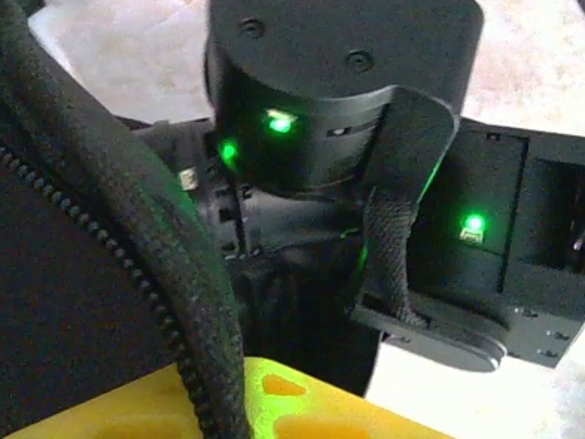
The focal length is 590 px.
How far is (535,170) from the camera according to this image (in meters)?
0.197

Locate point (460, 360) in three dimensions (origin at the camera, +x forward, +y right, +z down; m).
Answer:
(0.204, 0.055, 0.046)

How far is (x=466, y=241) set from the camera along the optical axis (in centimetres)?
19.4

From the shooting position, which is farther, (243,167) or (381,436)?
(243,167)

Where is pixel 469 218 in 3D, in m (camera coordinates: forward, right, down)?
(0.196, 0.056, -0.001)

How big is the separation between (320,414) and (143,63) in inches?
15.37

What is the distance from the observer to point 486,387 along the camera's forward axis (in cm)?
49.3

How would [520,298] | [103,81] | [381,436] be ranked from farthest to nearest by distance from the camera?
[103,81] > [520,298] > [381,436]

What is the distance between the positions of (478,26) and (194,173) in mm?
92

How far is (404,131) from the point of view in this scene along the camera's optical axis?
14.6 centimetres

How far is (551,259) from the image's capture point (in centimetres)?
18.8

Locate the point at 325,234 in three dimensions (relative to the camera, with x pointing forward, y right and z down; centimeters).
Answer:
(20.5, 1.1, 0.5)

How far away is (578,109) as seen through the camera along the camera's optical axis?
62.7 centimetres

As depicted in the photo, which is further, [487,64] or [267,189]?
[487,64]

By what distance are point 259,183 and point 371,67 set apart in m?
0.053

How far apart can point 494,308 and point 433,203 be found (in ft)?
0.124

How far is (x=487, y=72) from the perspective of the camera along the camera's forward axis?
58.1cm

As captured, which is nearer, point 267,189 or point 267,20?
point 267,20

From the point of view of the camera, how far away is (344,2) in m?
0.141

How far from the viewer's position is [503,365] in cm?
50.7

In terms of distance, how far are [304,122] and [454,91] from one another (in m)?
0.035

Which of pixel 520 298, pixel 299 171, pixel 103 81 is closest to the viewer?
pixel 299 171

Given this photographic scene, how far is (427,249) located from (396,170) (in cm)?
4.5
